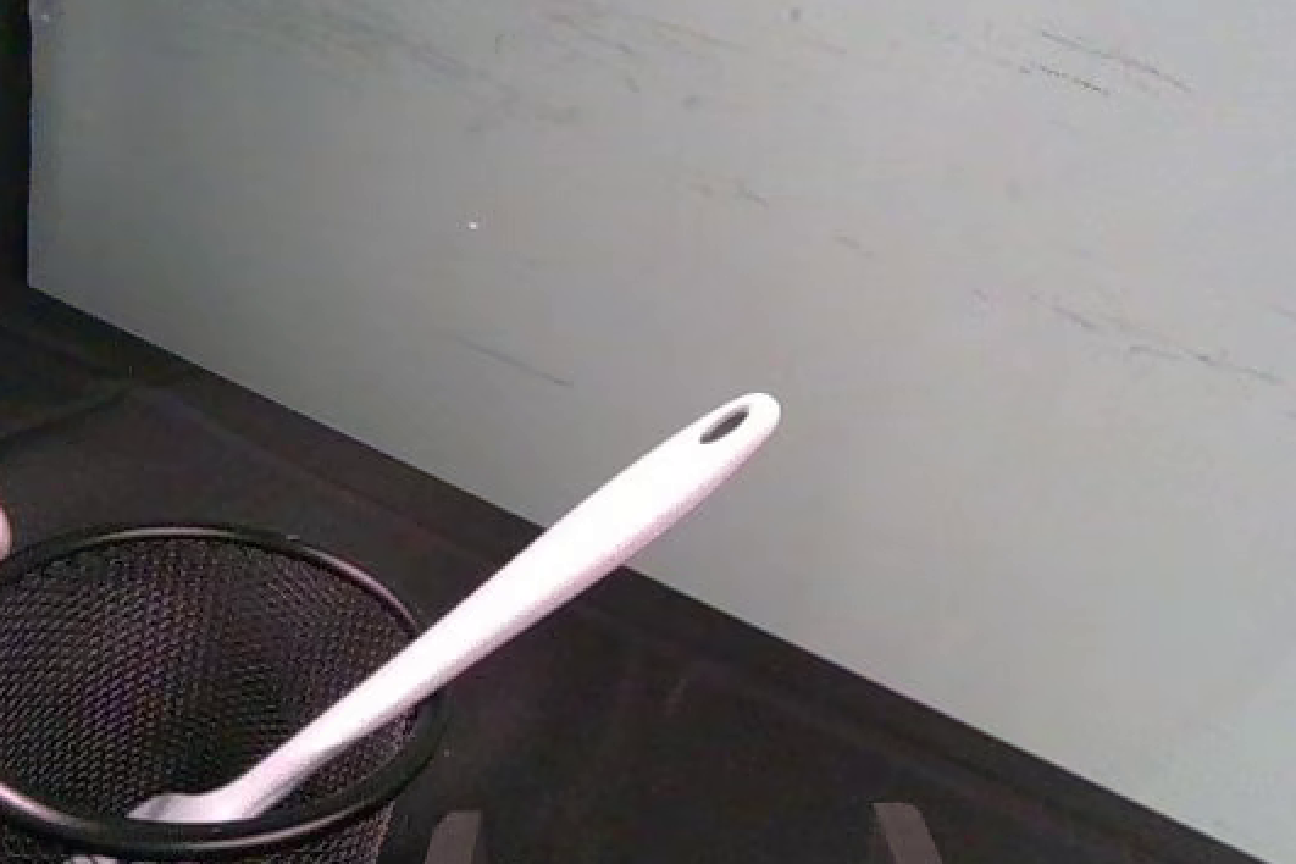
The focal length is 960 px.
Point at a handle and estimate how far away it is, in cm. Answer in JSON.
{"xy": [652, 494], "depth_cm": 17.8}
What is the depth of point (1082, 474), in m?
0.662
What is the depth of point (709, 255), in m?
0.687
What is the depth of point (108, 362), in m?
0.451
